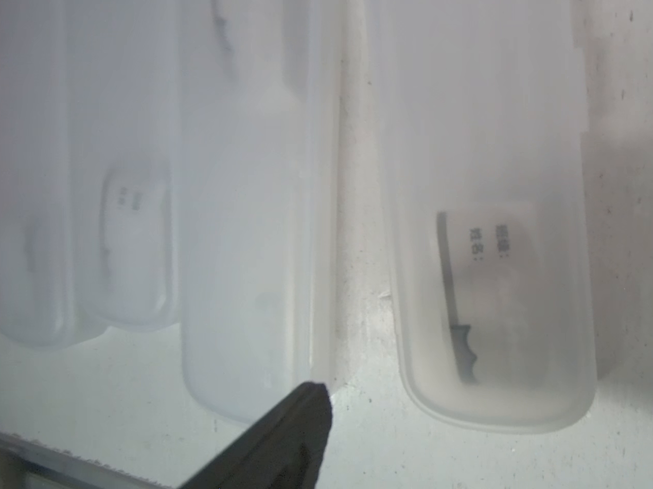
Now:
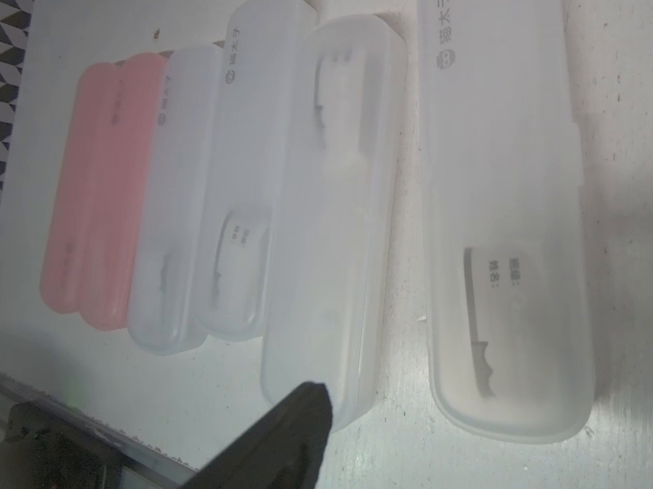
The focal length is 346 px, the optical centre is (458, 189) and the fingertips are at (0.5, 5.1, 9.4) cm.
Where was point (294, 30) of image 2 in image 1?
out of view
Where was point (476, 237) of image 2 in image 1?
[451, 199]
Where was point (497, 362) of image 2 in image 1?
[482, 347]
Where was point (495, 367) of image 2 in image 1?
[479, 353]
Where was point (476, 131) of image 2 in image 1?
[447, 57]
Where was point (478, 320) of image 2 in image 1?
[457, 300]
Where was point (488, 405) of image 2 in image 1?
[471, 395]
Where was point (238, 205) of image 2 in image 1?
[121, 160]
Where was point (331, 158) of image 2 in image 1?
[245, 94]
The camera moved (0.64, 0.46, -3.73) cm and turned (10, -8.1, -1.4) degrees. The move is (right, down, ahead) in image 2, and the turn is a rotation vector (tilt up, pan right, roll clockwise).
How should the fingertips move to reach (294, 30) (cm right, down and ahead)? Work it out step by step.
Same point in image 1: out of view, so can't triangulate
Depth by eye ≈ 23.2 cm
Right of the camera ≈ -11.1 cm
Down from the camera ≈ -10.0 cm
From the fingertips = (right, down, depth) - fingertips = (-11.1, -10.0, 23.2) - (0.5, 5.1, 9.4) = (-11.6, -15.1, 13.8) cm
Between the fingers? no
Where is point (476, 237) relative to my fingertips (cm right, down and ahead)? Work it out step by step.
Same point in image 1: (451, 199)
Lens distortion: small
Corrected for the turn = (451, 199) rotated by (-10, 8.1, 1.4) degrees = (500, 261)
Parallax in x = 500 - 476 = 24 px
Pixels from centre = 500 - 458 = 42 px
Depth = (focal length · move right - pixels from centre · move ahead) / parallax = (346 · 0.64 - 42 · (-3.73)) / 24 = (221.44 - (-156.66)) / 24 = 378.1 / 24 = 15.8 cm
Right of the camera ≈ 0.8 cm
Down from the camera ≈ 2.0 cm
From the fingertips = (right, down, depth) - fingertips = (0.8, 2.0, 15.8) - (0.5, 5.1, 9.4) = (0.3, -3.1, 6.4) cm
Between the fingers? no
